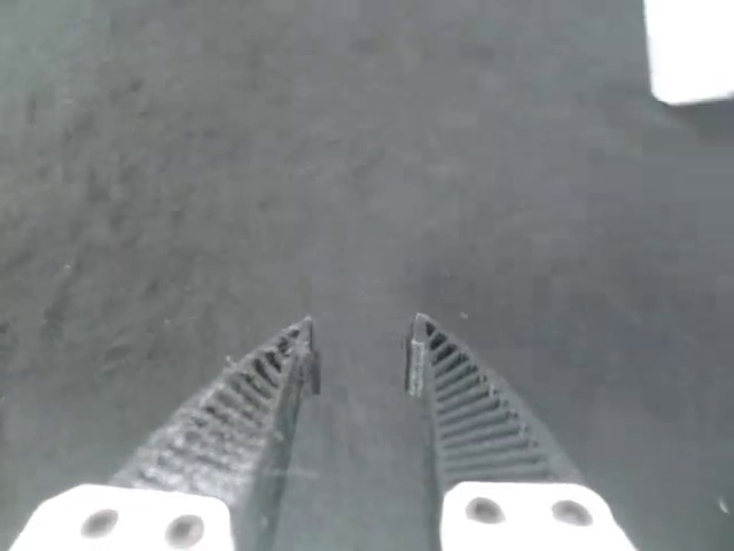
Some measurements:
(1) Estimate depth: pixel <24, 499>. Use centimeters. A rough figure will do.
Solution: 17 cm.
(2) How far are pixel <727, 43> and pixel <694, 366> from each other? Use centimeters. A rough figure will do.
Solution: 10 cm.
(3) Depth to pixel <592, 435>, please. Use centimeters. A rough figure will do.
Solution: 15 cm.
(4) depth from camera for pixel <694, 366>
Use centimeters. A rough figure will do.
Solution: 15 cm.
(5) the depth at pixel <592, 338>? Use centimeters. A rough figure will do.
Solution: 16 cm.
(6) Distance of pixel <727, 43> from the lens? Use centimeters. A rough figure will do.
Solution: 15 cm.
